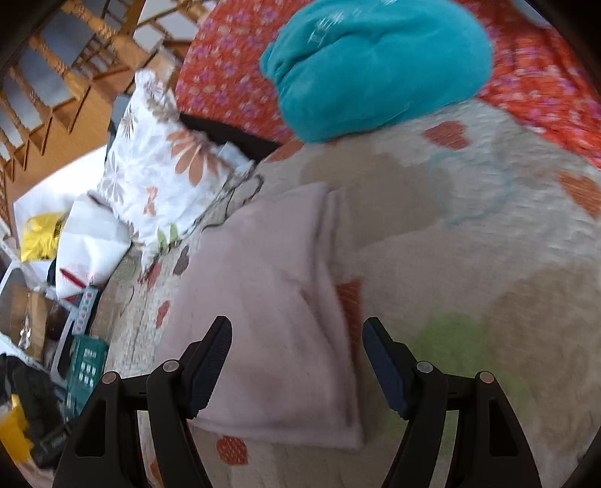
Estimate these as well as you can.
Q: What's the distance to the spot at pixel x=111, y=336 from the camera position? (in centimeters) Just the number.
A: 52.9
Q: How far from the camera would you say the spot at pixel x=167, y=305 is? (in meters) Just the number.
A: 0.395
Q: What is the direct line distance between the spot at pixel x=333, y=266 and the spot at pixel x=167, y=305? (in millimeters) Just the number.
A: 355
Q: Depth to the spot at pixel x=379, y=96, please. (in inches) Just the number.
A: 8.3
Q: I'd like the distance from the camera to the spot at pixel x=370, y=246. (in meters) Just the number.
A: 0.190
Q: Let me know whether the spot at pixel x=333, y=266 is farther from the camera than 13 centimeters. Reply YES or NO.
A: YES
